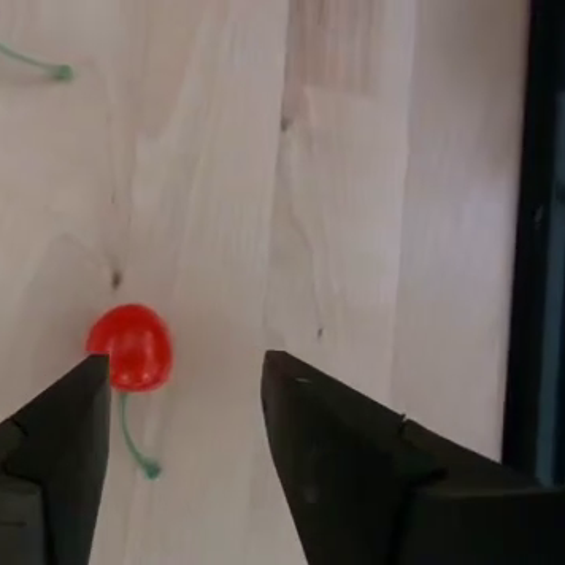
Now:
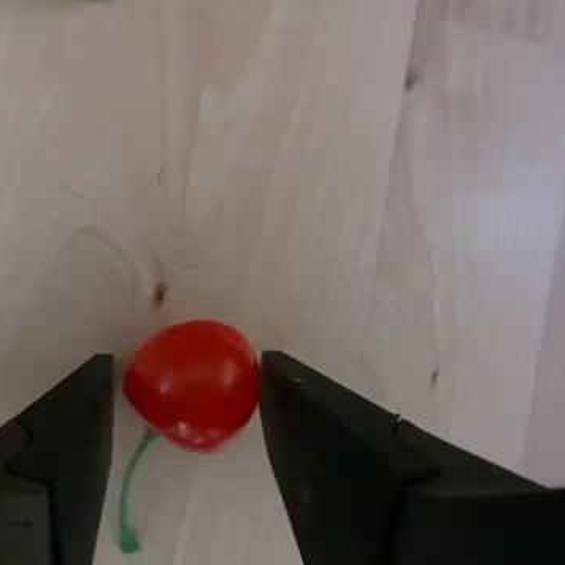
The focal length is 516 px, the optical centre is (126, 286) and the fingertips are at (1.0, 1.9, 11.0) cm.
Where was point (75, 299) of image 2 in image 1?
[57, 285]
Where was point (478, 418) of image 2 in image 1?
[355, 361]
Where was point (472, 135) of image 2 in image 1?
[331, 161]
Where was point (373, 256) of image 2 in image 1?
[267, 248]
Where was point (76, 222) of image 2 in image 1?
[56, 233]
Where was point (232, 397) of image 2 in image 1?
[157, 355]
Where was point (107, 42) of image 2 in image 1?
[70, 109]
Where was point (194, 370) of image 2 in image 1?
[130, 338]
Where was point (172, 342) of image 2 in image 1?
[114, 319]
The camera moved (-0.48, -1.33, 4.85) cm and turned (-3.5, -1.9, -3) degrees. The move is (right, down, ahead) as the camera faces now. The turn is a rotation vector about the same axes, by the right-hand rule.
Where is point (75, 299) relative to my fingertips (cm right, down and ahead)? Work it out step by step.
Match in image 1: (57, 285)
Lens distortion: small
Corrected for the turn = (57, 285) rotated by (3.5, 1.9, 3) degrees = (75, 250)
Shift in y = 250 - 299 = -49 px
Pixels from centre = 250 - 286 = -36 px
Depth = (focal length * move down - pixels from centre * move ahead) / shift = (516 * (-1.33) - (-36) * 4.85) / (-49) = (-686.28 - (-174.6)) / (-49) = -511.68 / (-49) = 10.4 cm
Right of the camera = (x - centre x) * depth / focal length = (75 - 126) * 10.4 / 516 = -1.0 cm
Down from the camera = (y - centre y) * depth / focal length = (299 - 286) * 10.4 / 516 = 0.3 cm
From the fingertips = (right, down, depth) - fingertips = (-1.0, 0.3, 10.4) - (1.0, 1.9, 11.0) = (-2.0, -1.6, -0.6) cm
Is that point where the fingertips would close? maybe
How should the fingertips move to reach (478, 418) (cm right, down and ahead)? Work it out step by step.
Match in image 1: (355, 361)
Lens distortion: small
Corrected for the turn = (355, 361) rotated by (3.5, 1.9, 3) degrees = (370, 342)
Shift in x = 370 - 478 = -108 px
Pixels from centre = 370 - 126 = 244 px
Depth = (focal length * move right - pixels from centre * move ahead) / shift = (516 * (-0.48) - 244 * 4.85) / (-108) = (-247.68 - 1183.4) / (-108) = -1431.08 / (-108) = 13.3 cm
Right of the camera = (x - centre x) * depth / focal length = (478 - 126) * 13.3 / 516 = 9.1 cm
Down from the camera = (y - centre y) * depth / focal length = (418 - 286) * 13.3 / 516 = 3.4 cm
From the fingertips = (right, down, depth) - fingertips = (9.1, 3.4, 13.3) - (1.0, 1.9, 11.0) = (8.1, 1.5, 2.3) cm
Is that point where the fingertips would close? no
